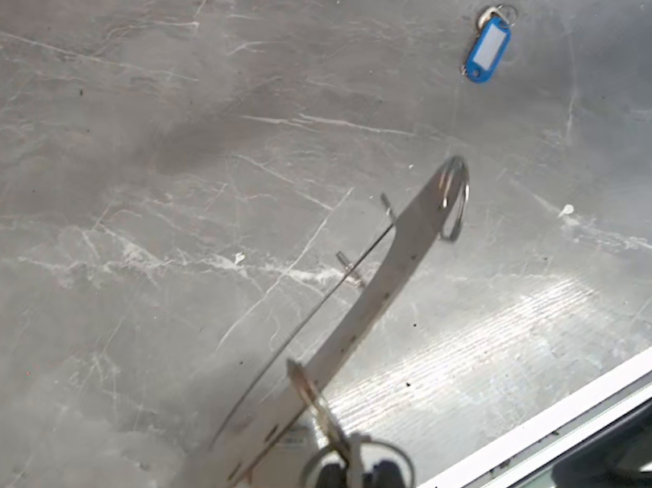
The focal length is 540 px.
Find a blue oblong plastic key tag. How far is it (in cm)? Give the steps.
Pixel: (489, 47)
Edge pixels: (472, 80), (502, 19)
Size in the image = √((502 - 472)² + (80 - 19)²) = 68 px
Actual size ≈ 4.8 cm
Depth = focal length · actual size / size in the image = 540 · 4.8 / 68 = 38.1 cm
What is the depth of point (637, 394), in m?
0.428
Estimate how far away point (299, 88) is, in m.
0.384
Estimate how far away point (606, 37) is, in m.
0.426
